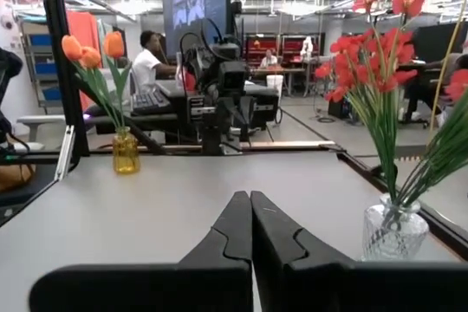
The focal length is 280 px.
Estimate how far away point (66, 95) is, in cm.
73.5
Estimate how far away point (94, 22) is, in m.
4.528
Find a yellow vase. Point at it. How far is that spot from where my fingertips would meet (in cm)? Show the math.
Where the fingertips would meet: at (250, 205), depth ≈ 10.9 cm
Yellow vase: at (125, 150), depth ≈ 70.6 cm
Ahead = object depth - fingertip depth = 70.6 - 10.9 = 59.7 cm
Right of the fingertips ≈ -26.0 cm
Down from the fingertips ≈ -3.9 cm
Distance = √(ahead² + right² + down²) = √(59.7² + (-26.0)² + (-3.9)²) = 65.2 cm
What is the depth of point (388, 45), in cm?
32.7
